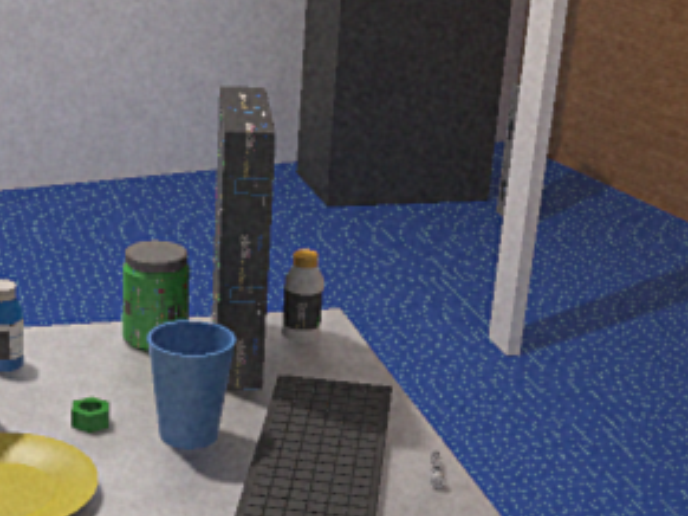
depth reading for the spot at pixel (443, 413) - 288 centimeters.
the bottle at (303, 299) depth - 162 centimeters.
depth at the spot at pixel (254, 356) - 150 centimeters.
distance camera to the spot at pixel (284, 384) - 149 centimeters.
